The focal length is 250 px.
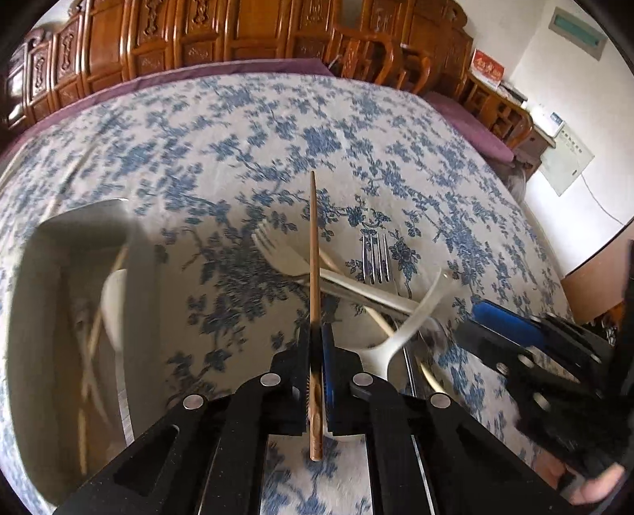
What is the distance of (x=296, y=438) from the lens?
12.5 cm

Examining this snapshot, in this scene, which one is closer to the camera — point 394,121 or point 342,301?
point 342,301

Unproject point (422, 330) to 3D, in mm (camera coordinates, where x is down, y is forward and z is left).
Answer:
(58, 180, -85)

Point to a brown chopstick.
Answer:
(313, 253)

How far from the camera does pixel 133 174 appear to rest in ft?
0.687

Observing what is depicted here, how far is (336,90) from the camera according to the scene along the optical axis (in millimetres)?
406

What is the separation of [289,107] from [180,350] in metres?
0.349

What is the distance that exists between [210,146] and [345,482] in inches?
13.31

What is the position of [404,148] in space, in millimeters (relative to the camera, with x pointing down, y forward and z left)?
(-160, 325, -128)

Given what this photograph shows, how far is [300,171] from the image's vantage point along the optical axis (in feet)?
0.811

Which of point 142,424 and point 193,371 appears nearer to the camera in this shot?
point 142,424

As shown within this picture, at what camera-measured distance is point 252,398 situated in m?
0.066

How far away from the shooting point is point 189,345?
14.2cm

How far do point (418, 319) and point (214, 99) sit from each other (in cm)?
41.0

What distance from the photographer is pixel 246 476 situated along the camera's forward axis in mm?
37

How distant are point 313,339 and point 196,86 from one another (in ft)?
1.582

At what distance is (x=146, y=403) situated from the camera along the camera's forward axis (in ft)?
0.297

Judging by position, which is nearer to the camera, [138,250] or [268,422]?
[268,422]
